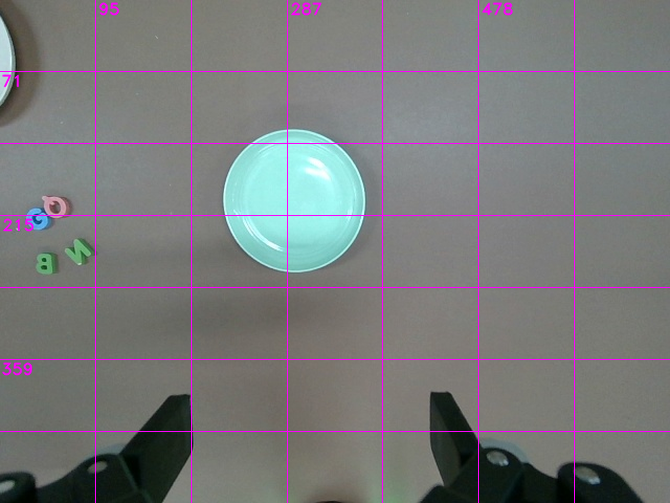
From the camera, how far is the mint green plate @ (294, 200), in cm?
about 58 centimetres

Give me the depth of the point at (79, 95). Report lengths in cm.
about 57 centimetres

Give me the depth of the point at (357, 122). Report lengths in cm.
about 57 centimetres

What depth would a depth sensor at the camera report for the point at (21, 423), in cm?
about 67 centimetres

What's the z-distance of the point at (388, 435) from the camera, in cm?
about 65 centimetres

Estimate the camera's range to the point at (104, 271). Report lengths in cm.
about 62 centimetres

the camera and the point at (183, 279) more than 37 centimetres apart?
yep

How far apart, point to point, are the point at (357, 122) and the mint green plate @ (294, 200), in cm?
about 14 centimetres

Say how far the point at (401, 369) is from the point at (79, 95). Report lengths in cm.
about 62 centimetres

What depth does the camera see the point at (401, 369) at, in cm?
about 63 centimetres

